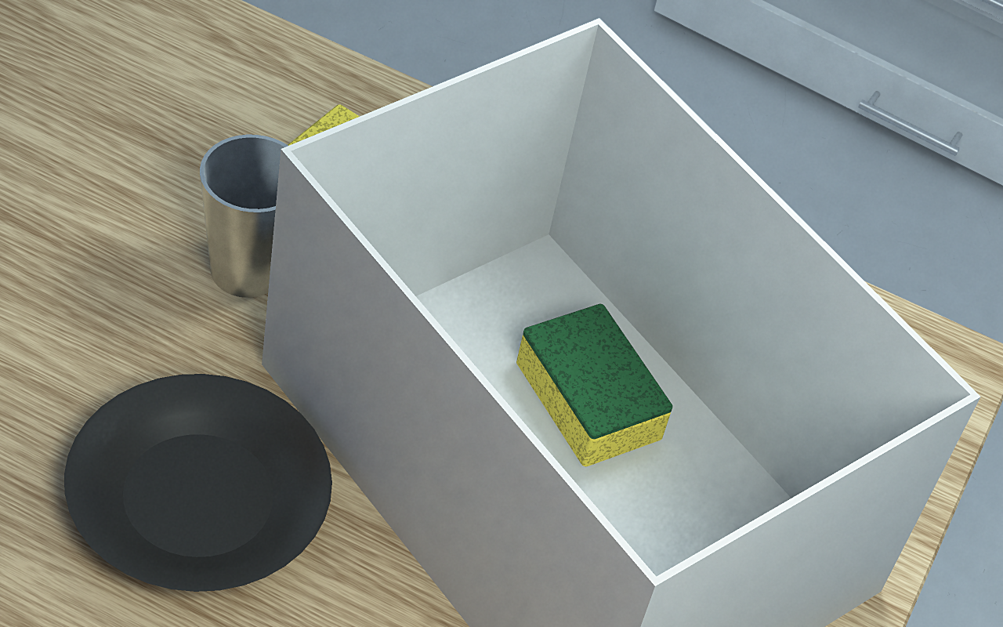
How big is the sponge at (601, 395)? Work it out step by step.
Real size: about 11.0 cm
Opposite edges: (552, 319), (635, 448)
Apparent size = sqrt((635 - 552)^2 + (448 - 319)^2) = 153 px
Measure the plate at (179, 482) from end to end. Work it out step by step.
Real size: about 17.6 cm
Opposite edges: (64, 482), (331, 482)
Apparent size = 331 - 64 = 267 px
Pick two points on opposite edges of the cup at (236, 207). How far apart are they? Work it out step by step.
Real size: about 11.7 cm
Opposite edges: (225, 291), (246, 135)
Apparent size = sqrt((246 - 225)^2 + (291 - 135)^2) = 157 px
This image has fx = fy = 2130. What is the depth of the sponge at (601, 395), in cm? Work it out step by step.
Distance = focal length * real size / apparent size = 2130 * 11.0 / 153 = 153.1 cm
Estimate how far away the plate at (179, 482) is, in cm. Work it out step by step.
Distance = focal length * real size / apparent size = 2130 * 17.6 / 267 = 140.4 cm
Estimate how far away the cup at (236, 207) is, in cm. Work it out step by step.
Distance = focal length * real size / apparent size = 2130 * 11.7 / 157 = 158.7 cm
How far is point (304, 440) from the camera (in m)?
1.451
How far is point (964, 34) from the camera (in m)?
2.774
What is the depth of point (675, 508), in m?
1.478
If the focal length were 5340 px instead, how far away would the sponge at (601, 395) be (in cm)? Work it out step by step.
Distance = focal length * real size / apparent size = 5340 * 11.0 / 153 = 383.9 cm
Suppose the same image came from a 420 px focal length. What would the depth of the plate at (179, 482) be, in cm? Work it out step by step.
Distance = focal length * real size / apparent size = 420 * 17.6 / 267 = 27.7 cm
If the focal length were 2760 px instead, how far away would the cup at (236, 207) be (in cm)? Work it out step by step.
Distance = focal length * real size / apparent size = 2760 * 11.7 / 157 = 205.7 cm
